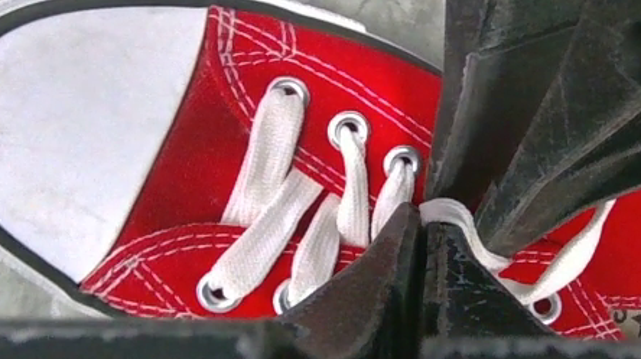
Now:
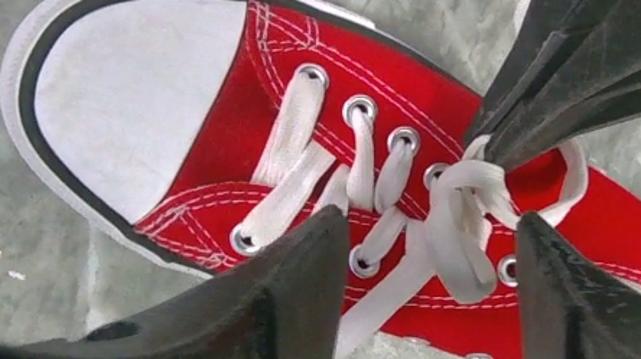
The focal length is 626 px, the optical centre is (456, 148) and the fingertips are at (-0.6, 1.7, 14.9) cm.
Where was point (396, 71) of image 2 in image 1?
[390, 80]
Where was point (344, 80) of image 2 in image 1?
[328, 94]
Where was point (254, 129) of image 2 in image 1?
[221, 158]
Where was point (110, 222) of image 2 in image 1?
[51, 281]
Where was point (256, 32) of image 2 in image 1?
[218, 43]
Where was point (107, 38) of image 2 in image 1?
[33, 59]
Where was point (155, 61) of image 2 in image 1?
[93, 83]
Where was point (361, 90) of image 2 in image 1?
[349, 105]
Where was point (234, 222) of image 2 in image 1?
[200, 272]
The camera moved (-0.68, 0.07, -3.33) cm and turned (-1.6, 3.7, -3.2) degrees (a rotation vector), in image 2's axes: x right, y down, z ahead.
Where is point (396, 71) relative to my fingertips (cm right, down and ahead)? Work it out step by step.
In image 1: (390, 80)
Lens distortion: small
Corrected for the turn = (390, 80) rotated by (1.6, -3.7, 3.2) degrees = (353, 57)
Disparity in x = 353 - 396 = -43 px
Pixels from centre = 353 - 456 = -103 px
Depth = (focal length * move right - pixels from centre * move ahead) / disparity = (626 * (-0.68) - (-103) * (-3.33)) / (-43) = (-425.68 - 342.99) / (-43) = -768.67 / (-43) = 17.9 cm
Right of the camera = (x - centre x) * depth / focal length = (396 - 456) * 17.9 / 626 = -1.7 cm
Down from the camera = (y - centre y) * depth / focal length = (71 - 148) * 17.9 / 626 = -2.2 cm
Offset = (right, down, depth) - fingertips = (-1.7, -2.2, 17.9) - (-0.6, 1.7, 14.9) = (-1.1, -3.9, 3.0) cm
Between the fingers? no
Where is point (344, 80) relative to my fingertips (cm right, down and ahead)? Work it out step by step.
In image 1: (328, 94)
Lens distortion: small
Corrected for the turn = (328, 94) rotated by (1.6, -3.7, 3.2) degrees = (289, 67)
Disparity in x = 289 - 344 = -55 px
Pixels from centre = 289 - 456 = -167 px
Depth = (focal length * move right - pixels from centre * move ahead) / disparity = (626 * (-0.68) - (-167) * (-3.33)) / (-55) = (-425.68 - 556.11) / (-55) = -981.79 / (-55) = 17.9 cm
Right of the camera = (x - centre x) * depth / focal length = (344 - 456) * 17.9 / 626 = -3.2 cm
Down from the camera = (y - centre y) * depth / focal length = (80 - 148) * 17.9 / 626 = -1.9 cm
Offset = (right, down, depth) - fingertips = (-3.2, -1.9, 17.9) - (-0.6, 1.7, 14.9) = (-2.6, -3.6, 3.0) cm
Between the fingers? no
